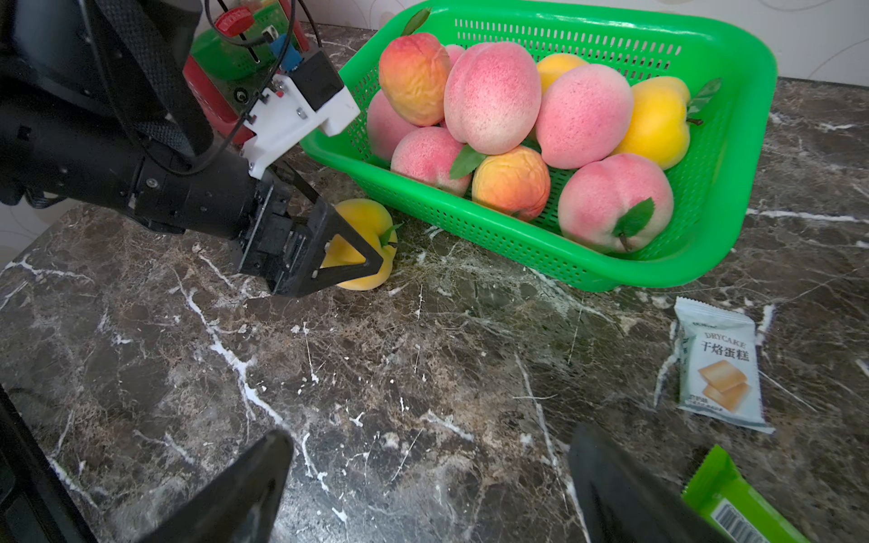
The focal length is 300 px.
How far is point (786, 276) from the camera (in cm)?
25.6
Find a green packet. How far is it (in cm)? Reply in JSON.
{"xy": [719, 494], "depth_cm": 19.1}
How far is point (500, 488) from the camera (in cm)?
22.7
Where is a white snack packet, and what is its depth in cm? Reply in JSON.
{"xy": [719, 387], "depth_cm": 21.7}
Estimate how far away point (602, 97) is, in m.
0.23
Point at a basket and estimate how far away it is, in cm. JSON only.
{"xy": [698, 50], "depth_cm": 27.0}
